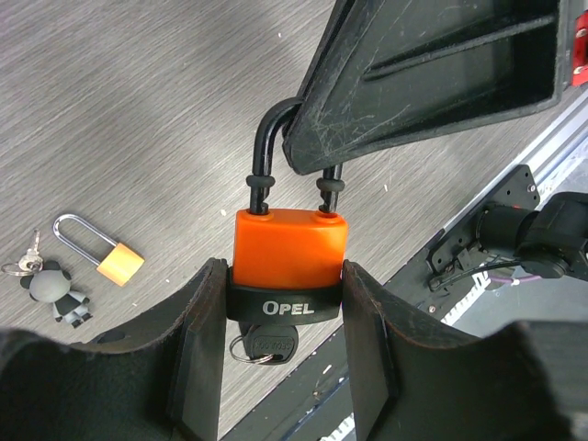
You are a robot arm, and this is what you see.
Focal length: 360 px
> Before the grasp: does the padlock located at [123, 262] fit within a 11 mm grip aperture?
no
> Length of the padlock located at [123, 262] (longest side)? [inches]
approx. 2.9 in
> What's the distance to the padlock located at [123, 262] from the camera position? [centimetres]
approx. 30.0 cm
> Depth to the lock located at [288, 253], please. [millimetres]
approx. 129 mm
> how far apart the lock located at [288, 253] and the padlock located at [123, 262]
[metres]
approx. 0.222 m
